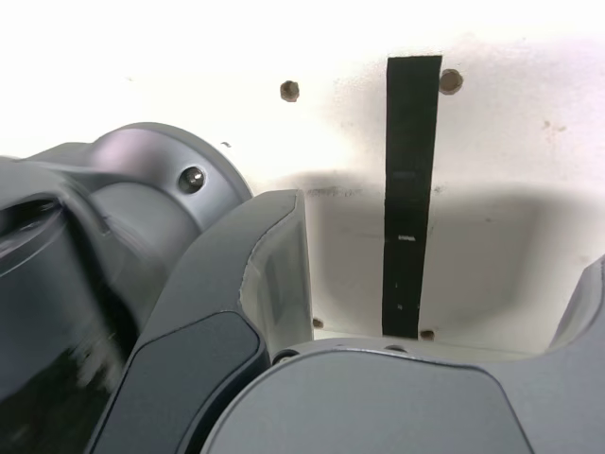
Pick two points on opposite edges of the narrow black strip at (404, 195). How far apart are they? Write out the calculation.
Real span ≈ 2.0 cm
Endpoints: (385, 194), (429, 197)
Span in the image = √((429 - 385)² + (197 - 194)²) = 44 px
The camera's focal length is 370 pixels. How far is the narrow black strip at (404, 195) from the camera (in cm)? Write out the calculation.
Depth = focal length · real span / span in the image = 370 · 2.0 / 44 = 16.8 cm
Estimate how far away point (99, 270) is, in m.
0.12
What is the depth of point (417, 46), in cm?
13.7
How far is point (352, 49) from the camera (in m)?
0.14
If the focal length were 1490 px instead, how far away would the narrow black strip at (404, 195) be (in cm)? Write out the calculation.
Depth = focal length · real span / span in the image = 1490 · 2.0 / 44 = 67.7 cm
